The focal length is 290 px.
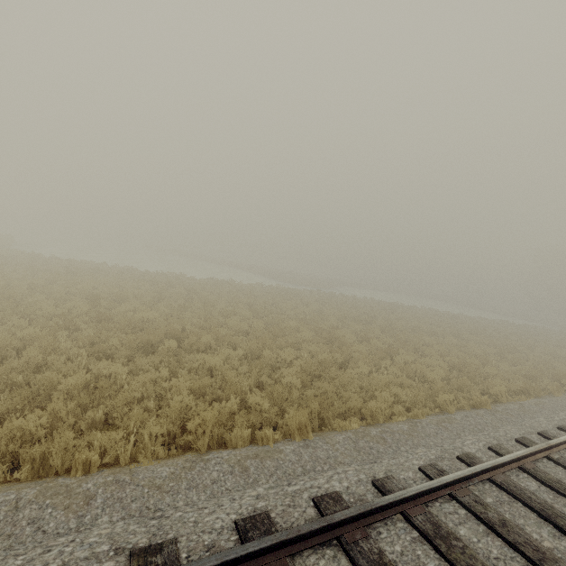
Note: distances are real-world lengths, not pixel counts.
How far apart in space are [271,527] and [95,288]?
16617 mm

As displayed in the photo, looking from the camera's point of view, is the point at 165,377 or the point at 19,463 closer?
the point at 19,463

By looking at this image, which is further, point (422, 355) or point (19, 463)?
point (422, 355)

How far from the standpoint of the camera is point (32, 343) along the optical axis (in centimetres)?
803

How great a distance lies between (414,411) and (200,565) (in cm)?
625

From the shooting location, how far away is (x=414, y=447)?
18.8 ft

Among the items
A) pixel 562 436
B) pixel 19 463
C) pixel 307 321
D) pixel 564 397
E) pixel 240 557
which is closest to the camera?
pixel 240 557

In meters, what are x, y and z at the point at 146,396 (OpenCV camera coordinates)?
(-3.08, 2.57, 6.53)

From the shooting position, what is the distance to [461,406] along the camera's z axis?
8522mm

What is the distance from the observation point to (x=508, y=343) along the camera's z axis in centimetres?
2055

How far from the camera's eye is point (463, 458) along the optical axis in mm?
5306

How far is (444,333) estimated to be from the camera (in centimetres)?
1991

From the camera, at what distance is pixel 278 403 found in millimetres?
7089

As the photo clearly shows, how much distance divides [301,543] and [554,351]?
24.0 m

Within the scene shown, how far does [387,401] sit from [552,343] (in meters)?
24.6

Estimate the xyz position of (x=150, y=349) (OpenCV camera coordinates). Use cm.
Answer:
(-420, 213, 921)

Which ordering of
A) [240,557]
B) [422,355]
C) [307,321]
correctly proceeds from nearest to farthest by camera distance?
1. [240,557]
2. [422,355]
3. [307,321]

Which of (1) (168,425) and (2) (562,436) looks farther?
(2) (562,436)

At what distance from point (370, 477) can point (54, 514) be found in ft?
13.6

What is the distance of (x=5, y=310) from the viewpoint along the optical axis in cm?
1011
